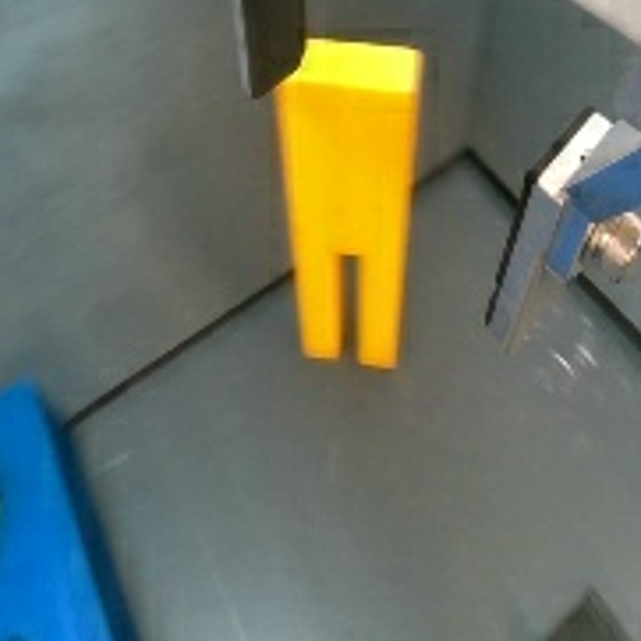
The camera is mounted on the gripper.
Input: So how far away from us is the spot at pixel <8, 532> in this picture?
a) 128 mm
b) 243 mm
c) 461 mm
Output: b) 243 mm
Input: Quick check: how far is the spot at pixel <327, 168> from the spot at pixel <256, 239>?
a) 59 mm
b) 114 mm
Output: b) 114 mm
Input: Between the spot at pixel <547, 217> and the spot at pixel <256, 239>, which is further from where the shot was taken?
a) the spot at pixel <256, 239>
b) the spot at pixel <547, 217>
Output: a) the spot at pixel <256, 239>
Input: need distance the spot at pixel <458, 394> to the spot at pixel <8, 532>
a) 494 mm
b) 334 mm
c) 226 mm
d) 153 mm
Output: c) 226 mm
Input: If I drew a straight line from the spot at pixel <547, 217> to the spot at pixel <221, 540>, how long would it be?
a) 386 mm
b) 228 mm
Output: b) 228 mm
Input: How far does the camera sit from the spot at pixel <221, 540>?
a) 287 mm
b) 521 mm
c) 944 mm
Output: a) 287 mm
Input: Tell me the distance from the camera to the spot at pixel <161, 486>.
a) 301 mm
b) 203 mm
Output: a) 301 mm
